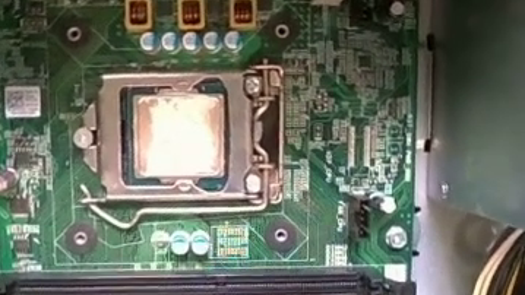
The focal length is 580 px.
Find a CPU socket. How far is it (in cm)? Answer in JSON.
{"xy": [167, 138], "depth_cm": 20.8}
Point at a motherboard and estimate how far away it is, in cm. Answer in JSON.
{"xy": [66, 54], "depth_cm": 21.0}
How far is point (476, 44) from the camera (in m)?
0.186
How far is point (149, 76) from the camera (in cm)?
20.7
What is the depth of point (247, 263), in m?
0.219
